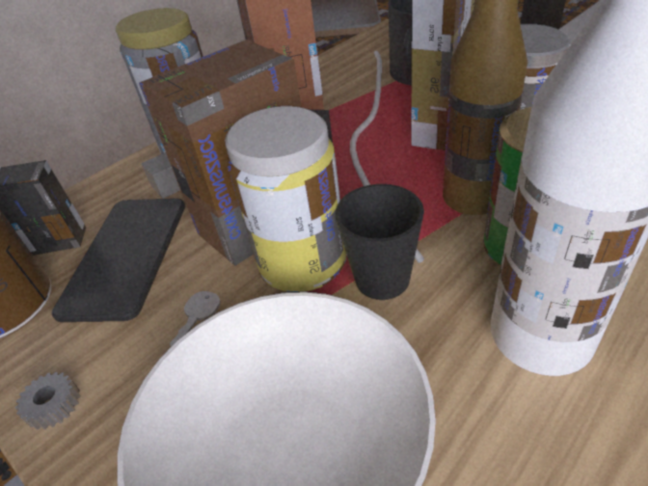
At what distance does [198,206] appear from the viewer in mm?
441

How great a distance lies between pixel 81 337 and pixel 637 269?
1.497 feet

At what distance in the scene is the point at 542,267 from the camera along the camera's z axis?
28.1 centimetres

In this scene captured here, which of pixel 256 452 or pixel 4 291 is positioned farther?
pixel 4 291

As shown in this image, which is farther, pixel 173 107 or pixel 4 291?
pixel 4 291

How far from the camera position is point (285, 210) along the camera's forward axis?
35.6 cm

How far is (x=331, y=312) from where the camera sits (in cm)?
36.0

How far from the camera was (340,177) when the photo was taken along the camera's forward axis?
1.749 feet

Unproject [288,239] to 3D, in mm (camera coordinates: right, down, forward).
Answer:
(-26, -3, 375)

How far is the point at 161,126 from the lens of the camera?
1.310 ft

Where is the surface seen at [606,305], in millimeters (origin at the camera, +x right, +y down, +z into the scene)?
(169, 37, 290)

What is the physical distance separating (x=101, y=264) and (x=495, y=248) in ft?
1.131

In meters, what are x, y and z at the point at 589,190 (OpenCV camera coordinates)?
(0.128, -0.025, 0.234)

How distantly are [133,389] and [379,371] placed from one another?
180 millimetres

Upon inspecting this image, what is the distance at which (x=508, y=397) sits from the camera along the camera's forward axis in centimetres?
33.3

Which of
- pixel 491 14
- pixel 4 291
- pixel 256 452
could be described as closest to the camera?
pixel 256 452

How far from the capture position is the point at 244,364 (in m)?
0.363

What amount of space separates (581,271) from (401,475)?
15.3 cm

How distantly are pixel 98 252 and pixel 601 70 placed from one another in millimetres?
429

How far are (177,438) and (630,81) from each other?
12.51 inches

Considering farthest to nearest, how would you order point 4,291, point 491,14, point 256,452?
point 4,291
point 491,14
point 256,452

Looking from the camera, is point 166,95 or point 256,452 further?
point 166,95

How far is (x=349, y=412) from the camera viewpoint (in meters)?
0.336
